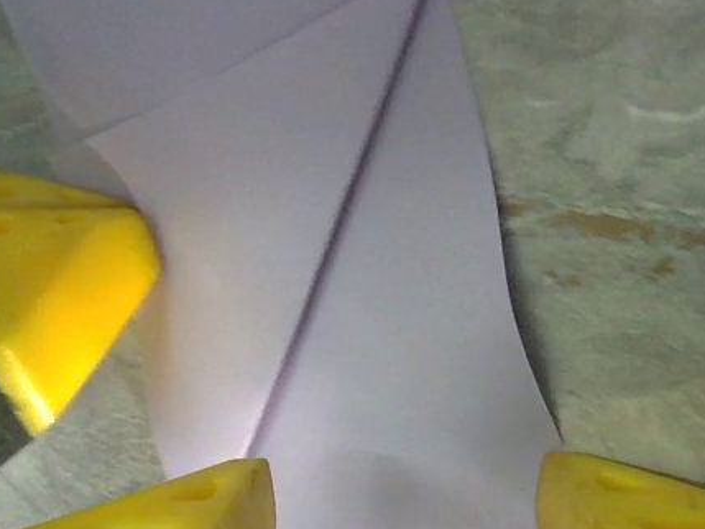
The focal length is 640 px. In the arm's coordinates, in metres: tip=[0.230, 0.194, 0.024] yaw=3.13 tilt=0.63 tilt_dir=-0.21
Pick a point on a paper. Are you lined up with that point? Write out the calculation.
Paper: pixel (234, 25)
Where the gripper would land if it went straight down: (452, 445)
Error right in the image ≈ -0.039 m
Error up in the image ≈ 0.065 m
Image right, in the arm's axes = (cos(yaw), sin(yaw)) = (cos(3.13), sin(3.13)) = (-1.000, 0.012)
Image up, in the arm's axes = (-sin(yaw), cos(yaw)) = (-0.012, -1.000)
Move = error right * image right + error up * image up = -0.039 * (-1.000, 0.012) + 0.065 * (-0.012, -1.000) = (0.038, -0.065) m
New position = tip + move = (0.230, 0.194) + (0.038, -0.065) = (0.268, 0.129) m
Distance to move = sqrt(0.038^2 + (-0.065)^2) = 0.075 m
Lined up (within 0.02 m)? 0.075 >= 0.02, so no
